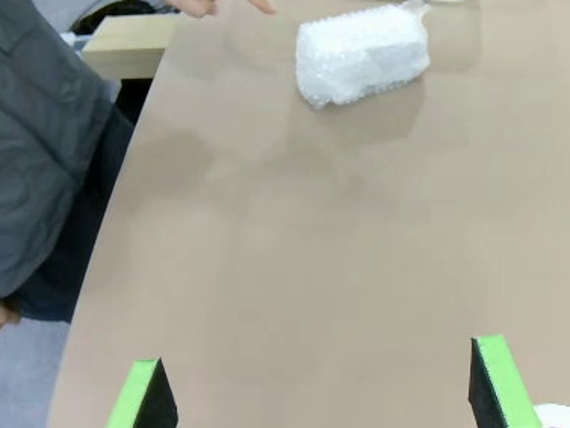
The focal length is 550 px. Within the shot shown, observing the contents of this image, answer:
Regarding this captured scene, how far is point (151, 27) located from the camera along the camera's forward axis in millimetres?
1698

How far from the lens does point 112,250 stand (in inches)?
22.82

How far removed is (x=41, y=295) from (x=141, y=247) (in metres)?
0.345

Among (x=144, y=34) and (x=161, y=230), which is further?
(x=144, y=34)

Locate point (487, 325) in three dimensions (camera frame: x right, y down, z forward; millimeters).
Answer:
(194, 108, 497)

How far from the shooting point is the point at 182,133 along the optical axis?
64.0 cm

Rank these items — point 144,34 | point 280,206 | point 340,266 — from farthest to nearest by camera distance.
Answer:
point 144,34
point 280,206
point 340,266

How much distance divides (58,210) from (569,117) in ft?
2.222

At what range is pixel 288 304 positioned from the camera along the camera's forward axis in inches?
20.92

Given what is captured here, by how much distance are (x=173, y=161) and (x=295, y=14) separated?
270 mm

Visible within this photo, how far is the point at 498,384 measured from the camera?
0.113 m

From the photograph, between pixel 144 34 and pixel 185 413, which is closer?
pixel 185 413

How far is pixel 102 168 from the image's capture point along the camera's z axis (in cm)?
84.9

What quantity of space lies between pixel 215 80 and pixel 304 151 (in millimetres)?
159

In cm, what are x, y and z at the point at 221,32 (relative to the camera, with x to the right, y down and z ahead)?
(-8.7, -24.4, 71.3)

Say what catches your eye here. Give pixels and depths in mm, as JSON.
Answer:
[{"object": "bubble-wrapped clock", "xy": [360, 56], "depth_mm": 572}]

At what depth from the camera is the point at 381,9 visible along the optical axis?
594 mm

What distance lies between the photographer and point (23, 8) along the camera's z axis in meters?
0.603
